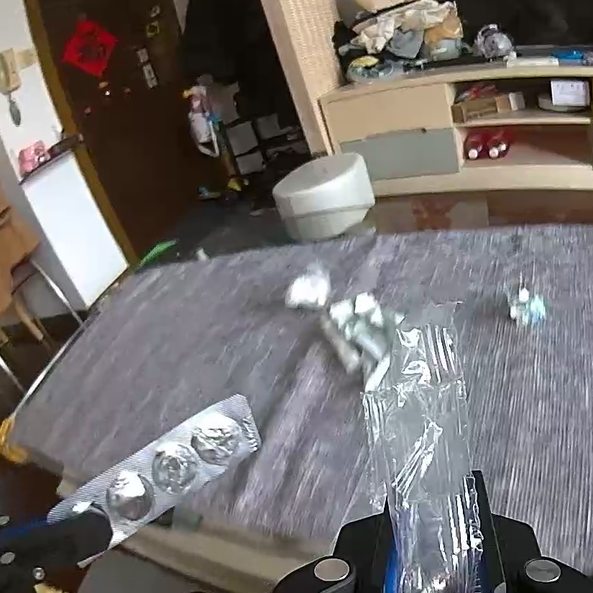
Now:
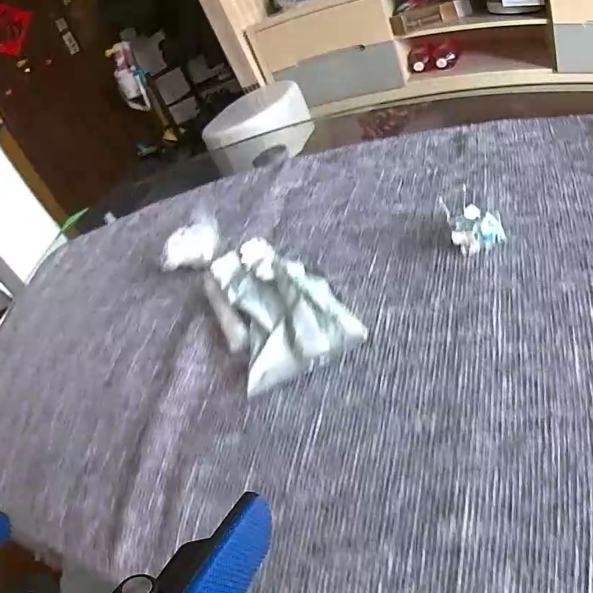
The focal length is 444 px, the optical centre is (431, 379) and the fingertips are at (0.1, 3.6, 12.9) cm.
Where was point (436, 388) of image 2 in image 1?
[496, 406]
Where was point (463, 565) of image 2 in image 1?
[509, 507]
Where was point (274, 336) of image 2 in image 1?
[382, 364]
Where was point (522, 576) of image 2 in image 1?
[546, 516]
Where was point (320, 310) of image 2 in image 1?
[417, 350]
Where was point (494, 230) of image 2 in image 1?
[539, 310]
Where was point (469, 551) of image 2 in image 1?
[513, 500]
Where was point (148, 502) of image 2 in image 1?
[271, 467]
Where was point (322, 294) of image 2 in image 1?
[417, 339]
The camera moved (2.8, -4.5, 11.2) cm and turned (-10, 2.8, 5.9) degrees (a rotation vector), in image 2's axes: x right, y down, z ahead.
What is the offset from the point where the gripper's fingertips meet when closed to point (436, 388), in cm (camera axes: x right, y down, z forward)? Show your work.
Match in image 1: (496, 406)
Lens distortion: small
With the camera's turn undone = (496, 406) rotated by (10, -2.8, -5.9) degrees = (473, 323)
Shift in y = 323 - 388 = -65 px
Pixels from centre = 323 - 379 = -56 px
Depth = (focal length * move down - pixels from centre * move ahead) / shift = (444 * (-4.5) - (-56) * 11.2) / (-65) = (-1998 - (-627.2)) / (-65) = -1370.8 / (-65) = 21.1 cm
Right of the camera = (x - centre x) * depth / focal length = (436 - 431) * 21.1 / 444 = 0.2 cm
Down from the camera = (y - centre y) * depth / focal length = (388 - 379) * 21.1 / 444 = 0.4 cm
Offset = (right, down, depth) - fingertips = (0.2, 0.4, 21.1) - (0.1, 3.6, 12.9) = (0.1, -3.2, 8.2) cm
Between the fingers? no
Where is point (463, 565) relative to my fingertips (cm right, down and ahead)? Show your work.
Match in image 1: (509, 507)
Lens distortion: large, but it mostly cancels out here
With the camera's turn undone = (509, 507) rotated by (10, -2.8, -5.9) degrees = (493, 419)
Shift in y = 419 - 565 = -146 px
Pixels from centre = 419 - 379 = 40 px
Depth = (focal length * move down - pixels from centre * move ahead) / shift = (444 * (-4.5) - 40 * 11.2) / (-146) = (-1998 - 448) / (-146) = -2446 / (-146) = 16.8 cm
Right of the camera: about 1.3 cm
Down from the camera: about 7.5 cm
Offset = (right, down, depth) - fingertips = (1.3, 7.5, 16.8) - (0.1, 3.6, 12.9) = (1.2, 3.9, 3.9) cm
Between the fingers? no
